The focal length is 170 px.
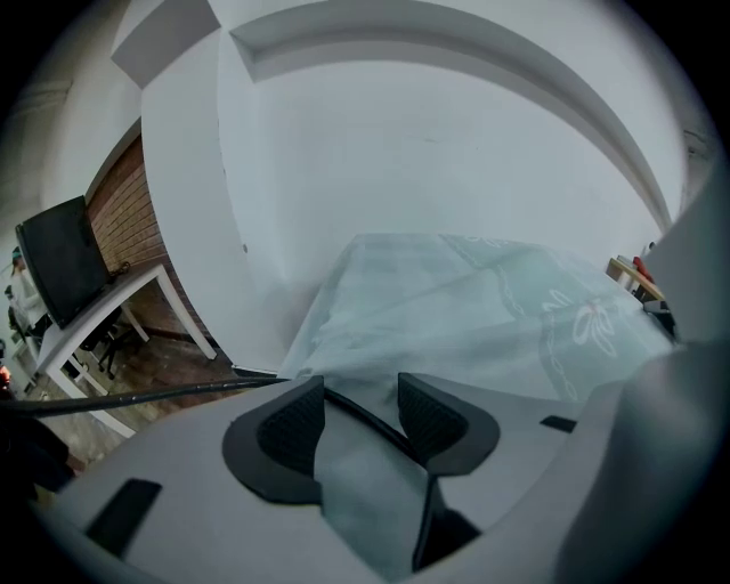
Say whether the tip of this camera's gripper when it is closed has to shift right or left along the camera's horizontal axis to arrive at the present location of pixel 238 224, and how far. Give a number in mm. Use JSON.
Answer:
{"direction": "left", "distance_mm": 374}

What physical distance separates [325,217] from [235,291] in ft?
1.403

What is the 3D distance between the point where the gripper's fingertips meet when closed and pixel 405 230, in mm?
598

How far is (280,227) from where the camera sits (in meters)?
0.608

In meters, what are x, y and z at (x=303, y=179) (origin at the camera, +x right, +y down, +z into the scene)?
(-0.208, -0.393, 0.519)

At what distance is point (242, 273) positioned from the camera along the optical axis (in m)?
0.498

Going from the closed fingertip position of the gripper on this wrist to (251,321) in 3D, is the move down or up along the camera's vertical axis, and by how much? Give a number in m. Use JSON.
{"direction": "down", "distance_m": 0.065}

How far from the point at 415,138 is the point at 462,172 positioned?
0.207 metres

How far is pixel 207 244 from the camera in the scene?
0.437 metres

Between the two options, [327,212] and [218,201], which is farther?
[327,212]

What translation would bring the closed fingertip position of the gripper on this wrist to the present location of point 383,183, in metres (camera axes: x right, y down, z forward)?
(0.061, -0.429, 0.420)

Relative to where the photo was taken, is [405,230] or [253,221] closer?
[253,221]

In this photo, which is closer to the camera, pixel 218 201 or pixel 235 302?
pixel 218 201

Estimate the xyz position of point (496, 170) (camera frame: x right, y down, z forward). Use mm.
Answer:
(511, -468, 478)

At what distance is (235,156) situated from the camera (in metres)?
0.347

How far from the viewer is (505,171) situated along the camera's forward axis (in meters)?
0.475

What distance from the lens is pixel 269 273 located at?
0.604 m

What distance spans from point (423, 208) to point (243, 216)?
60.4 cm

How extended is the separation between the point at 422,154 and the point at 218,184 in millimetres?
636

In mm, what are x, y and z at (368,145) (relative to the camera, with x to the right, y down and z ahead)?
(17, -482, 462)

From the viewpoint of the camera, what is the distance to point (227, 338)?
69.9 centimetres

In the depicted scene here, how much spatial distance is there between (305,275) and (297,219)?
9.33 inches

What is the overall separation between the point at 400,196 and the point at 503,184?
1.435 ft

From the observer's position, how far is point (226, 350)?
2.501 ft

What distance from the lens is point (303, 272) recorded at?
711mm
